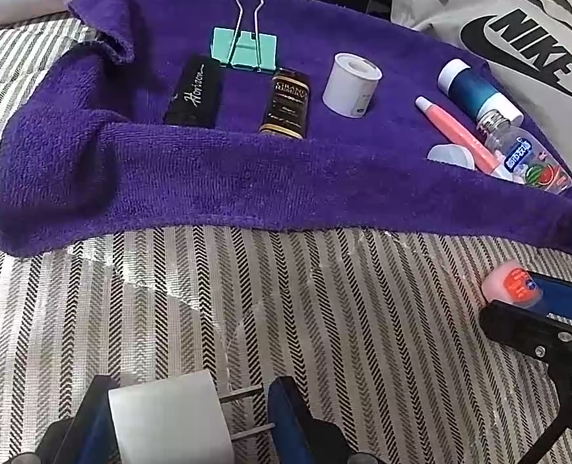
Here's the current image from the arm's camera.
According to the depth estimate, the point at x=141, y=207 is 5.8 inches from the camera.
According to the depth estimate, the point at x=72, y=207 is 5.1 inches from the camera.
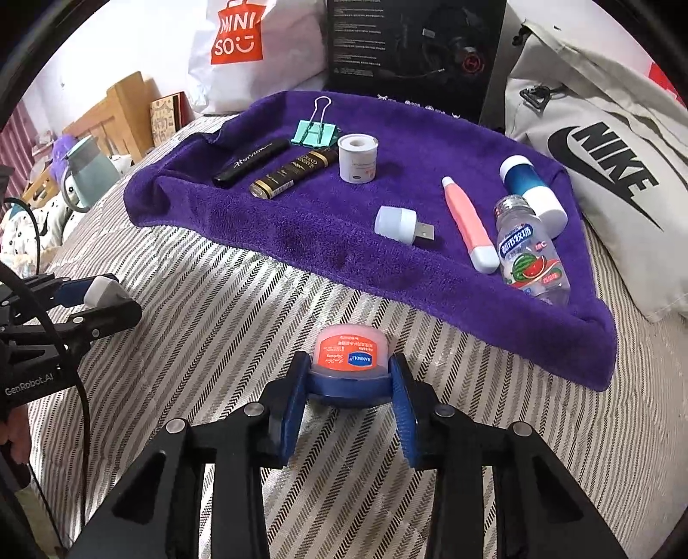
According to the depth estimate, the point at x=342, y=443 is 4.1 inches from the camera.
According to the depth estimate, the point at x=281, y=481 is 3.7 inches from the camera.
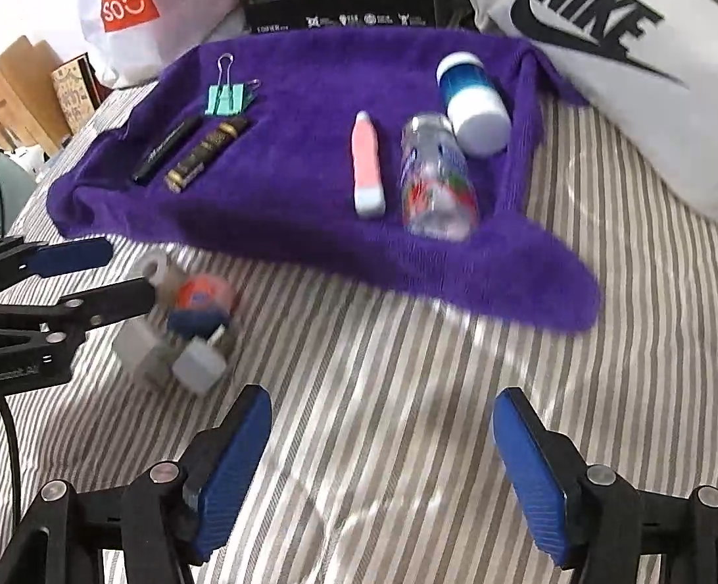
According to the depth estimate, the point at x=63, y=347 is 5.3 inches from the camera.
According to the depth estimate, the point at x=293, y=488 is 6.5 inches from the camera.
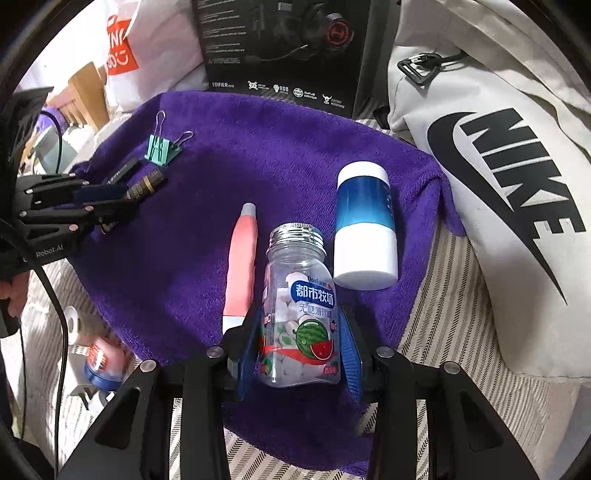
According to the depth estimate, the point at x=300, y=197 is 6.4 inches from the camera.
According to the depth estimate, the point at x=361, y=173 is 5.1 inches from the camera.
